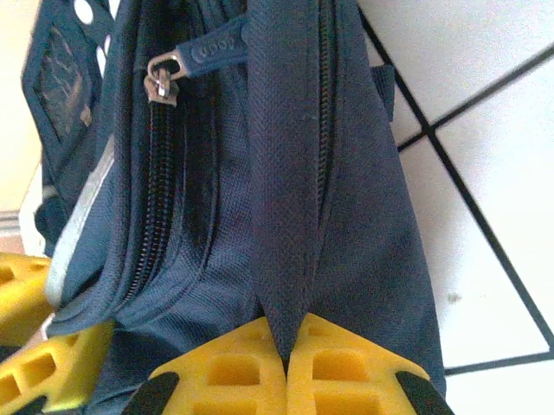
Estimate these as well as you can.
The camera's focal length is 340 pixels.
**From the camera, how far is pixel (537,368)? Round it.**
13 centimetres

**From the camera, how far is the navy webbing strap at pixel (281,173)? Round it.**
8 centimetres

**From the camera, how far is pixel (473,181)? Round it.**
14 centimetres

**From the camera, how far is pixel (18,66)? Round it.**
41 centimetres

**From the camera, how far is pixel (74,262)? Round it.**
13 centimetres

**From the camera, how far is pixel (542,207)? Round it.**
13 centimetres

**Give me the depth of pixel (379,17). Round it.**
16 centimetres

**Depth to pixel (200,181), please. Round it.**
12 centimetres

